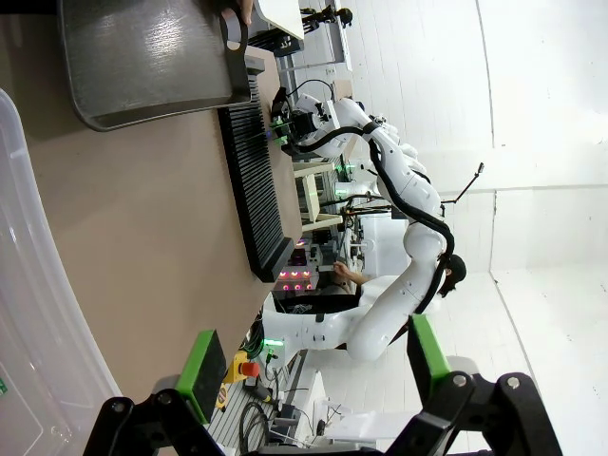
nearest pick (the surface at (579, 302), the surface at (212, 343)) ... the surface at (212, 343)
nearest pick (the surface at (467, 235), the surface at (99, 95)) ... the surface at (99, 95)
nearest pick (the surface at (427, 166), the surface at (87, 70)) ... the surface at (87, 70)
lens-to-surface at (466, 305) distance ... 405cm
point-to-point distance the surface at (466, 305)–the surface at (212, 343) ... 456cm
